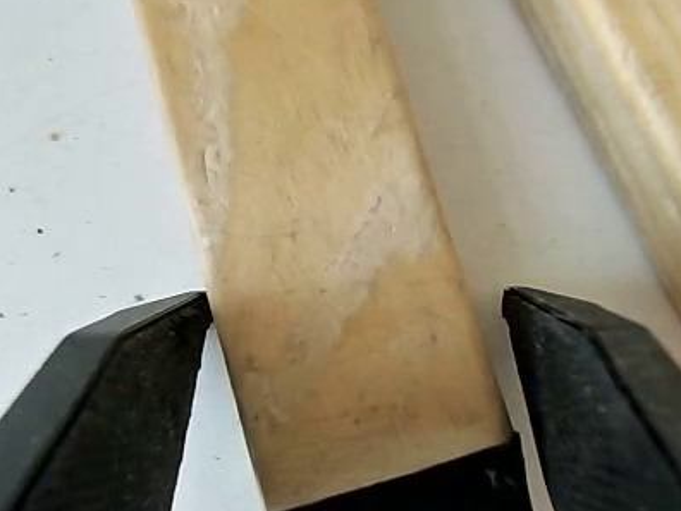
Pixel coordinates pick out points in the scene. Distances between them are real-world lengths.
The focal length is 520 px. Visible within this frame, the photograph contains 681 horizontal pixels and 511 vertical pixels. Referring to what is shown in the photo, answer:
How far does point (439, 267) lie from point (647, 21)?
59 mm

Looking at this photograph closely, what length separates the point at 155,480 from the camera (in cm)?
7.5

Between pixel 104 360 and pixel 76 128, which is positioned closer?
pixel 104 360

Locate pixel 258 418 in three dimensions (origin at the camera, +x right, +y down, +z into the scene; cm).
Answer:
(-1.3, 2.6, 8.3)

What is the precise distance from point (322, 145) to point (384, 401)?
0.04m

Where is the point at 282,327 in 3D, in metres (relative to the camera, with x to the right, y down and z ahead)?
(-0.009, 0.012, 0.085)

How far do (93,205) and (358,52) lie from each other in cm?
6.3

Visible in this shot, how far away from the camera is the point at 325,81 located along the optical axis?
90 millimetres

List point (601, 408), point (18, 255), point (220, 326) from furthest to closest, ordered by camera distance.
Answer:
point (18, 255)
point (220, 326)
point (601, 408)

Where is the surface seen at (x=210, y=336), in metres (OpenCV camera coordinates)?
(-0.027, 0.017, 0.107)

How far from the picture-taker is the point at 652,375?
0.206 feet

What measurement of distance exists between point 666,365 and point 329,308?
1.86 inches

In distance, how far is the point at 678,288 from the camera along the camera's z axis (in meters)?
0.10

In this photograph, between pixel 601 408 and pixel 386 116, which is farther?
pixel 386 116

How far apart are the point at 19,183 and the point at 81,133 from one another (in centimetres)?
1.6

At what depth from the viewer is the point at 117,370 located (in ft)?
0.22

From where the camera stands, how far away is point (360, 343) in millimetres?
84

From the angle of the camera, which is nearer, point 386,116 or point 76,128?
point 386,116

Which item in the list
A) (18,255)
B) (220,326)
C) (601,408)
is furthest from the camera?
(18,255)

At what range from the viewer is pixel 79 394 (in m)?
0.06

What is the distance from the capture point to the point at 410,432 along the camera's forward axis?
0.281 feet

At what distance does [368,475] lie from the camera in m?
0.09
